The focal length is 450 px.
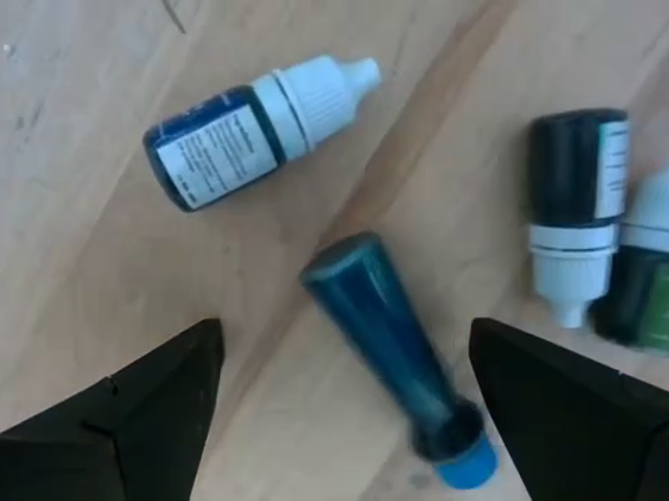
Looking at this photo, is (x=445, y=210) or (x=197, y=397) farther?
(x=445, y=210)

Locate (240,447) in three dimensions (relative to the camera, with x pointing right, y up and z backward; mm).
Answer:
(-24, -50, -111)

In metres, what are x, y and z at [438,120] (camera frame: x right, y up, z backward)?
(0.023, 0.030, -0.105)

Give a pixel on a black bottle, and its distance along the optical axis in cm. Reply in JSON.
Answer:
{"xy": [577, 195], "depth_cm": 9.8}

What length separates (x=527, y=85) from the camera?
0.107 metres

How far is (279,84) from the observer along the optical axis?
8.7cm

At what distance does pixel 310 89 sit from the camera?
8.9 cm

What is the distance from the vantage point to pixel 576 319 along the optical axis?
0.359 ft

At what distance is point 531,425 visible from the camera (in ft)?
0.281

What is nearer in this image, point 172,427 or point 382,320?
point 172,427

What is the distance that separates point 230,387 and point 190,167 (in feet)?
0.178

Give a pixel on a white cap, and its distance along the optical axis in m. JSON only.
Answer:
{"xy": [318, 102], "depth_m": 0.090}

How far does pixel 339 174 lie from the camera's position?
0.104 meters

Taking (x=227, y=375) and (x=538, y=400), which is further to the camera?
(x=227, y=375)

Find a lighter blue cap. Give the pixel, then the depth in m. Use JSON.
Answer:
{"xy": [467, 466], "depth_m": 0.110}

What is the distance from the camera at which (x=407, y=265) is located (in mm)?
110

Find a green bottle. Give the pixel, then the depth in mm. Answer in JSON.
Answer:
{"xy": [658, 262], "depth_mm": 105}

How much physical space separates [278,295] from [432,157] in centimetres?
4.8

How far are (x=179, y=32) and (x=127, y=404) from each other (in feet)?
0.244

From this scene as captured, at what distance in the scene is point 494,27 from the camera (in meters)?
0.103

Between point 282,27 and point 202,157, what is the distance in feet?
0.114
